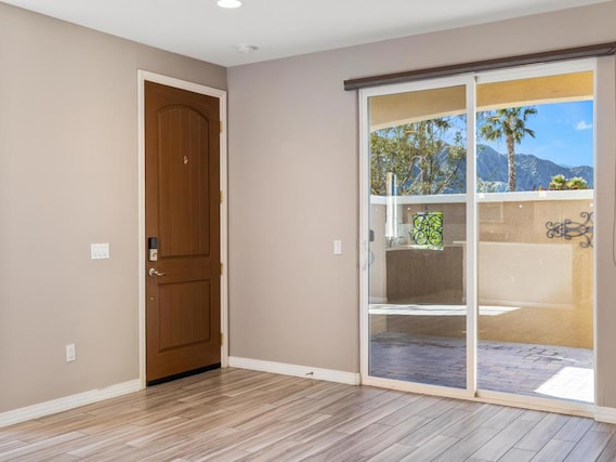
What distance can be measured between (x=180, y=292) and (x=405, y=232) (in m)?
1.95

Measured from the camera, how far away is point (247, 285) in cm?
584

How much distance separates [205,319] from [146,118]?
181 centimetres

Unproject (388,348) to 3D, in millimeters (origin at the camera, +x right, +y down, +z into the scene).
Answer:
(638, 941, 5201)

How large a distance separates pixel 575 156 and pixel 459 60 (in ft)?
3.54

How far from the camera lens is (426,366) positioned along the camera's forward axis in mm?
5014

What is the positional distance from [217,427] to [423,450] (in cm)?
131

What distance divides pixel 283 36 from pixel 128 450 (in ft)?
10.3

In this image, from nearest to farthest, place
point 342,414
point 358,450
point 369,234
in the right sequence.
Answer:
point 358,450
point 342,414
point 369,234

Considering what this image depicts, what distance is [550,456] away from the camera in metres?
3.64

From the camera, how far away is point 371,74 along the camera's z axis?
5175mm

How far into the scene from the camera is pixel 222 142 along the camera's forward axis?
5881mm

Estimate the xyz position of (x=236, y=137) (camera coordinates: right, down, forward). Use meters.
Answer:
(-0.65, -0.84, 5.89)

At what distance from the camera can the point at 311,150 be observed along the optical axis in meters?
5.48

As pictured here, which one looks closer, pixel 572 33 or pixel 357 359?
pixel 572 33

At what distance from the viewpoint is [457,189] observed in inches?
192

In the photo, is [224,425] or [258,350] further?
[258,350]

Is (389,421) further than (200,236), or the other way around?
(200,236)

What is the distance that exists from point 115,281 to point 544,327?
3.14m

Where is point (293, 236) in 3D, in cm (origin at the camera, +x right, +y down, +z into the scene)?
(-12, 5, 558)

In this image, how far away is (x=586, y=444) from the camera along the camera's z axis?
3841mm

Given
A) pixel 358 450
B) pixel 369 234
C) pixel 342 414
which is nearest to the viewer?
pixel 358 450

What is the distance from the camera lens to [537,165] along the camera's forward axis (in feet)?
15.1
